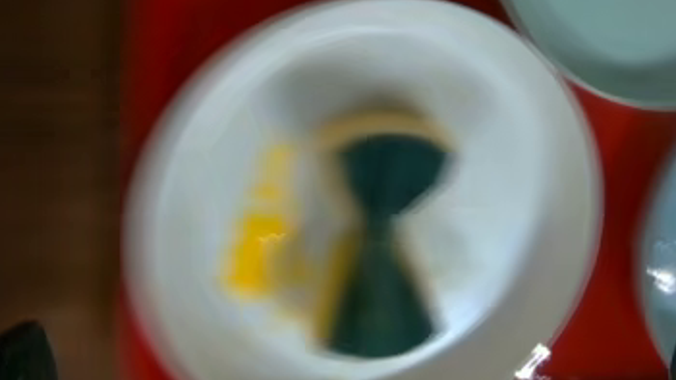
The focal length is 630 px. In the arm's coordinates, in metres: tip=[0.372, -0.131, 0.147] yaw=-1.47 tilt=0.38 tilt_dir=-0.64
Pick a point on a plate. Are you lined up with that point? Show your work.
Plate: pixel (360, 51)
Where the gripper would land: (262, 144)
Gap right in the image ≈ 0.038 m
Gap up in the image ≈ 0.036 m
Image right, in the arm's axes = (cos(yaw), sin(yaw)) = (cos(-1.47), sin(-1.47)) = (0.101, -0.995)
Image up, in the arm's axes = (-sin(yaw), cos(yaw)) = (0.995, 0.101)
Move = gap right × image right + gap up × image up = 0.038 × (0.101, -0.995) + 0.036 × (0.995, 0.101) = (0.040, -0.034) m
New position = tip + move = (0.372, -0.131) + (0.040, -0.034) = (0.412, -0.165) m
Length of the move = √(0.040² + (-0.034)²) = 0.052 m
Lined up (within 0.02 m)? 0.052 ≥ 0.02, so no
